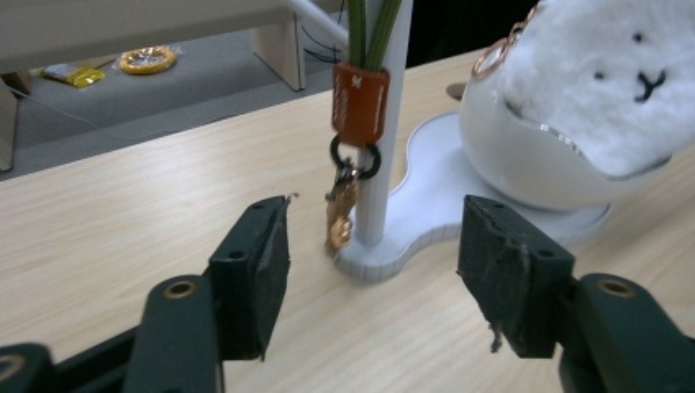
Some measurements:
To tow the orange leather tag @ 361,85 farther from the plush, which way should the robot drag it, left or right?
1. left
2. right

1

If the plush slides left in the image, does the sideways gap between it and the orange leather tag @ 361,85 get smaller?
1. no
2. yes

2

